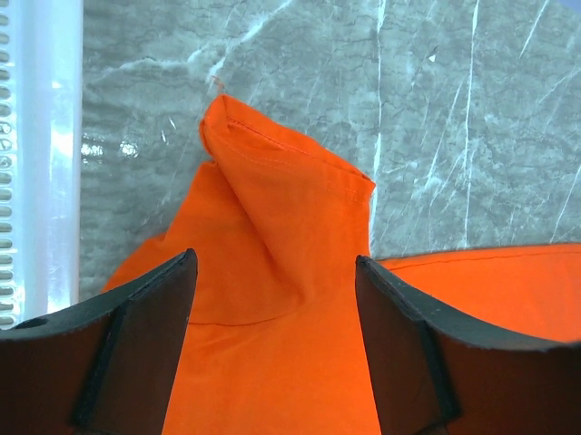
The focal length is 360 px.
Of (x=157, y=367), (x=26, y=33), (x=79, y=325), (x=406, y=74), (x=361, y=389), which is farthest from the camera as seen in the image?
(x=361, y=389)

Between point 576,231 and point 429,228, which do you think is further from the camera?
point 576,231

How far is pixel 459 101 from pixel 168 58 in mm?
250

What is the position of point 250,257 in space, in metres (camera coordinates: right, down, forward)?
(-0.029, 0.028, 0.261)

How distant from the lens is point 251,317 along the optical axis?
0.885 ft

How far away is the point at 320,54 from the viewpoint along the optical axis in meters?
0.265

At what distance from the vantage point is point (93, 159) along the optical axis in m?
0.220

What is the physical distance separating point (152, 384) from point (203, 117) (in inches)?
6.77

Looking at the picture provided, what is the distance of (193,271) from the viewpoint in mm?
148

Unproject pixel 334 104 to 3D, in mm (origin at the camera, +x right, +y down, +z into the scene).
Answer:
(35, -89, 275)

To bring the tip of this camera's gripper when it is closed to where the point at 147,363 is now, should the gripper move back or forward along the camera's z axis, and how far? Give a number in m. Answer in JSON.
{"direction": "back", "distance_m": 0.049}

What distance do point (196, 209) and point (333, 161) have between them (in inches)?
4.37

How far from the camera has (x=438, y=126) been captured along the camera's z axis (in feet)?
1.033

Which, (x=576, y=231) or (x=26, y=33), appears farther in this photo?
(x=576, y=231)

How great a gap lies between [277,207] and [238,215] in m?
0.028

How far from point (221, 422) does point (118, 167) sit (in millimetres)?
206

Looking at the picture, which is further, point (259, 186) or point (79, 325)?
point (259, 186)

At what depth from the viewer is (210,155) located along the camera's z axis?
24.5 centimetres

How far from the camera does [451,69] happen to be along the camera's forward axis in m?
0.311

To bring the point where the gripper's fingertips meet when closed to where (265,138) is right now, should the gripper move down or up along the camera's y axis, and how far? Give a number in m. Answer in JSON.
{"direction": "up", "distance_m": 0.075}

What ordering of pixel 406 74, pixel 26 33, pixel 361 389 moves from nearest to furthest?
pixel 26 33
pixel 406 74
pixel 361 389

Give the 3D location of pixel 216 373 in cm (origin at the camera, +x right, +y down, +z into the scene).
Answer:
(-5.4, 11.5, 26.5)

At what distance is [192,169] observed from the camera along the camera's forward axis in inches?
9.57

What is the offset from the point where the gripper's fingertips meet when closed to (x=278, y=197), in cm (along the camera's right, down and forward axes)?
(-0.2, -3.4, 10.6)

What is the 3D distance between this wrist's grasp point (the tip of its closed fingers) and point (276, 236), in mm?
109

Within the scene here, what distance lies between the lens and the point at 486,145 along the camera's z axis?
339 mm

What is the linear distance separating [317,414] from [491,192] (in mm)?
268
